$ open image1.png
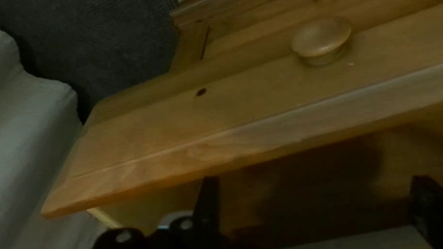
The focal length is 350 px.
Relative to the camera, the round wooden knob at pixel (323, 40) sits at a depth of 249mm.
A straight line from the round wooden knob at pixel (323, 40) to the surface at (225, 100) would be 85mm long.
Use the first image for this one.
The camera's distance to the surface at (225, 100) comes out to 279mm.
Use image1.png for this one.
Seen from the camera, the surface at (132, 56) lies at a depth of 1049mm.
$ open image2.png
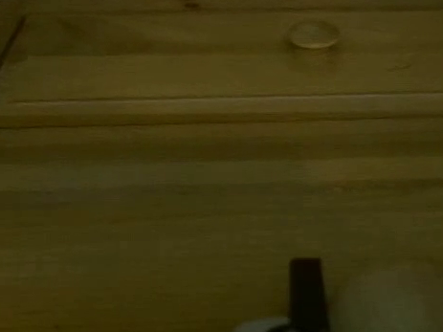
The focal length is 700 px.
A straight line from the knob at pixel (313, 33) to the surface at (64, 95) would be 213mm long.
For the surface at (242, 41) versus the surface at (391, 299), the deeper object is the surface at (242, 41).
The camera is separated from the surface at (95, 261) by 202mm.
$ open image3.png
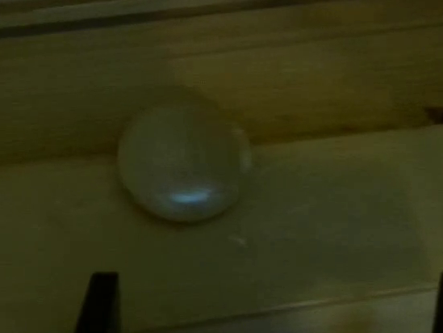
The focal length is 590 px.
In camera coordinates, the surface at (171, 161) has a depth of 191mm.
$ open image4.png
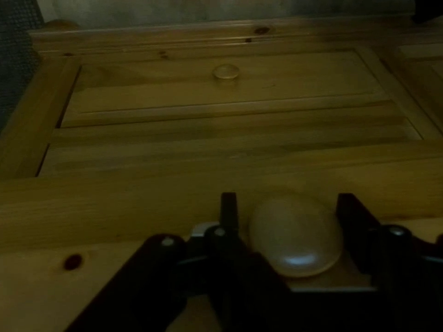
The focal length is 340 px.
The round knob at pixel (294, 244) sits 158mm from the camera.
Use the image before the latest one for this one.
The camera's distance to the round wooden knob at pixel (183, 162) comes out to 191mm.
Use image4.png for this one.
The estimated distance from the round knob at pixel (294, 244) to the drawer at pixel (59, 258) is 119mm.
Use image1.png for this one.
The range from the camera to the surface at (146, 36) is 1002mm.
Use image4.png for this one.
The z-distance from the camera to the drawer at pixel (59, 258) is 176mm.
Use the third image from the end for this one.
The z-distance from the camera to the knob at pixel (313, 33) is 605mm.
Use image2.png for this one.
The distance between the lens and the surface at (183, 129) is 513mm.
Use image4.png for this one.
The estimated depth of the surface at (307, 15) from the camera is 723mm.
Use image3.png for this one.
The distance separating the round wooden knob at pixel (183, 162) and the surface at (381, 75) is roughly 92mm.
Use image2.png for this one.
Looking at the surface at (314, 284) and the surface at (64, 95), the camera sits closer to the surface at (314, 284).
